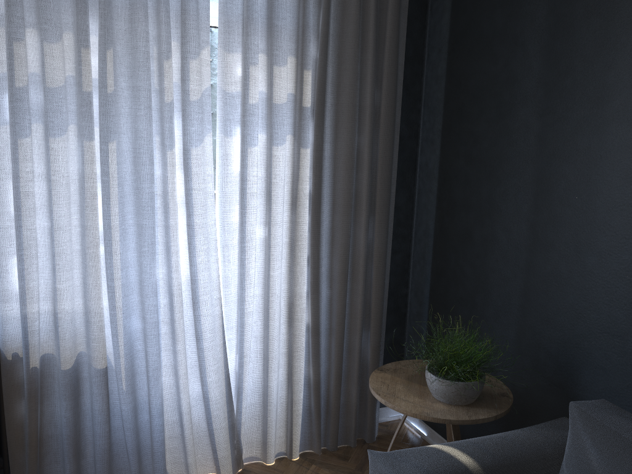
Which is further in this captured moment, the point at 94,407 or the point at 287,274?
the point at 287,274

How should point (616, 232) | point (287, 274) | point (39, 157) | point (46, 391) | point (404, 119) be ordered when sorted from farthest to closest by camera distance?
point (404, 119) → point (287, 274) → point (46, 391) → point (39, 157) → point (616, 232)

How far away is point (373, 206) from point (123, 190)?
1211mm

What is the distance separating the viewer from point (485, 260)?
2585 mm

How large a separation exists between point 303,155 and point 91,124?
3.01 ft

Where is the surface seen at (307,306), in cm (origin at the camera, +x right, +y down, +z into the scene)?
(-4, 30, 274)

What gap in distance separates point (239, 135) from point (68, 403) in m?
1.36

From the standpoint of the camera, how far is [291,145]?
8.42 ft

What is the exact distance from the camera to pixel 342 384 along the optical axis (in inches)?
114

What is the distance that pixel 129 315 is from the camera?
2.37 metres

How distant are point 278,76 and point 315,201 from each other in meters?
0.59

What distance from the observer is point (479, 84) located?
8.46ft

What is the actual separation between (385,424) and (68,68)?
2.47 m

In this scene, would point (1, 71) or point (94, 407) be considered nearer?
point (1, 71)

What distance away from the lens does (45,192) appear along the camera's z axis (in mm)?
2181

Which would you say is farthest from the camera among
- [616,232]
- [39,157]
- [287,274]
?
[287,274]

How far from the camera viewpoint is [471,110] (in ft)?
8.65

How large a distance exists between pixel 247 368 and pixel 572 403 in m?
1.43

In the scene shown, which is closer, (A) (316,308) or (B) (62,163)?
(B) (62,163)

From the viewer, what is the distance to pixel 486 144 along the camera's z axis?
2550mm

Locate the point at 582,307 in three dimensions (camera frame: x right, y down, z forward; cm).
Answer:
(102, 23, 210)

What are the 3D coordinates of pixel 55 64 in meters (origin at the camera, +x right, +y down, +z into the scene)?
(-0.99, -0.69, 2.08)

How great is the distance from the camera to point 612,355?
1.98 metres
